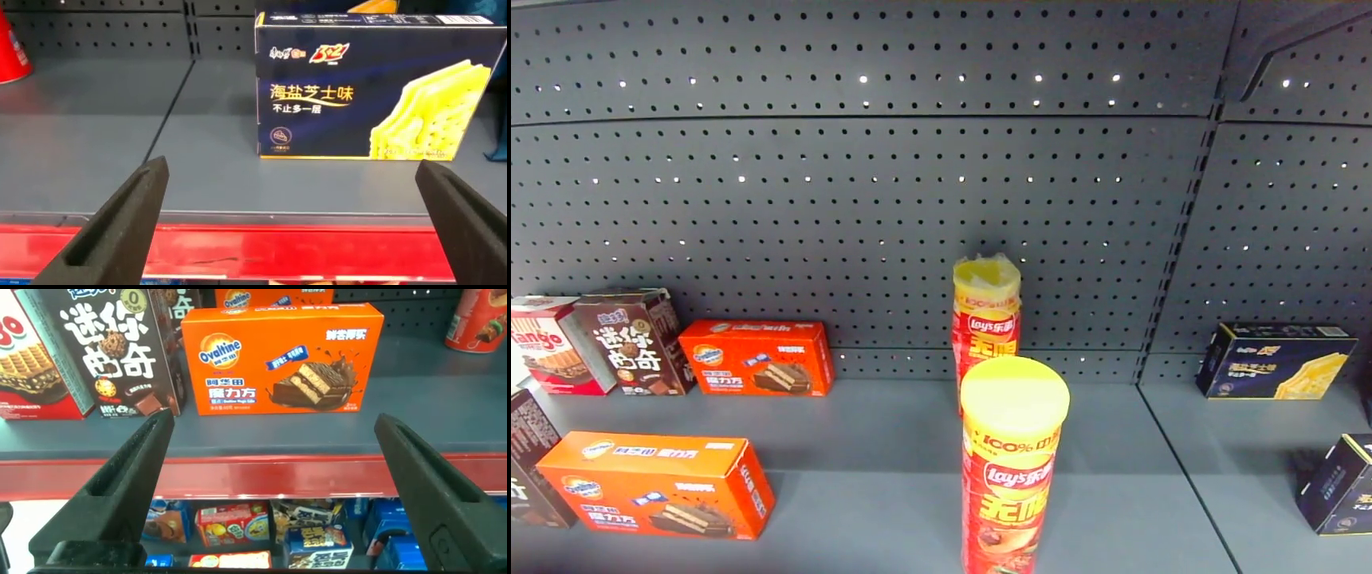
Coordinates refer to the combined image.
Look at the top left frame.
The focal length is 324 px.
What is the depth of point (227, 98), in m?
0.36
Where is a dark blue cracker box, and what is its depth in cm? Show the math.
Location: (380, 89)
Endpoints: (256, 83), (485, 87)
Size in pixels = sqrt((485 - 256)^2 + (87 - 83)^2) = 229 px
True size: about 16.3 cm
Distance = focal length * true size / size in pixels = 324 * 16.3 / 229 = 23.1 cm
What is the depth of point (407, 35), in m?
0.21
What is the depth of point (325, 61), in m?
0.22
